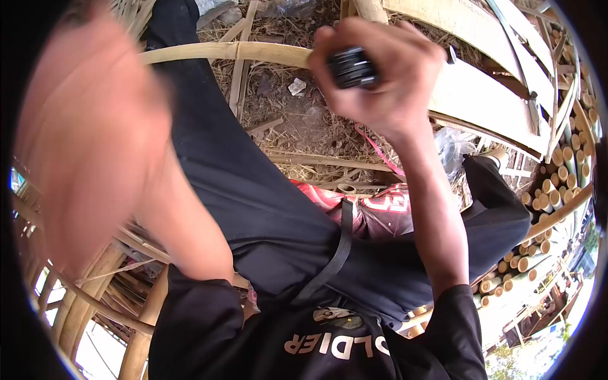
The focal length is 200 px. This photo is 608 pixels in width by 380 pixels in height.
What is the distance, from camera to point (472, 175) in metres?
0.47

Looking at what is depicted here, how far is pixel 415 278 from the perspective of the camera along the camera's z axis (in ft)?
0.96

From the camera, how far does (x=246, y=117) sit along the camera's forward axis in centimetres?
54.0

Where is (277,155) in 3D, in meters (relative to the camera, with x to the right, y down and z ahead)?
(-0.104, -0.096, 0.581)

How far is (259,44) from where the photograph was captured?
0.17m

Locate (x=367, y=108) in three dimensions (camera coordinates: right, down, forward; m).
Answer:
(0.039, -0.054, 0.123)

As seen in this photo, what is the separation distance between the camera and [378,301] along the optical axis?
31.1cm

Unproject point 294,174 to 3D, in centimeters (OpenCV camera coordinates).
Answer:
(-5.1, -3.7, 59.9)

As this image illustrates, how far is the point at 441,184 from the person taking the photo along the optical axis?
17.5 centimetres

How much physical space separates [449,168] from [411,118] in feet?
2.11

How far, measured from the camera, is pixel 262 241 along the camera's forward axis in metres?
0.27

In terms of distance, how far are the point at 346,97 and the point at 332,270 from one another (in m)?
0.25

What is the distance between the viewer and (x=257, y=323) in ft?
0.70

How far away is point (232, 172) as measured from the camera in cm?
24.3
